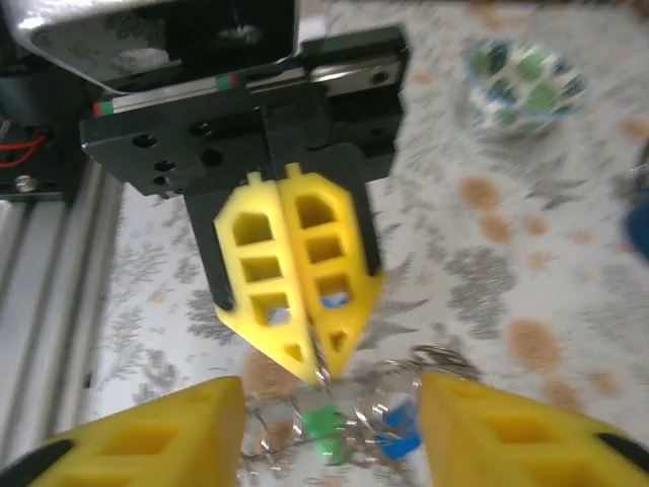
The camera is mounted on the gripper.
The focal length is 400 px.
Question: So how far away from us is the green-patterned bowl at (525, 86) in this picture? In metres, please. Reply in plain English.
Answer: In this image, the depth of the green-patterned bowl at (525, 86) is roughly 0.440 m.

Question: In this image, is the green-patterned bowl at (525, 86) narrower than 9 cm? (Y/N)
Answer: N

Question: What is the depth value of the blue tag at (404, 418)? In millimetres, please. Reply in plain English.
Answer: The camera sees the blue tag at (404, 418) at a depth of 250 mm.

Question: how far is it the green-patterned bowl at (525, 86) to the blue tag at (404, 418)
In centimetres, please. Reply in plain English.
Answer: The distance of the green-patterned bowl at (525, 86) from the blue tag at (404, 418) is about 38.5 cm.

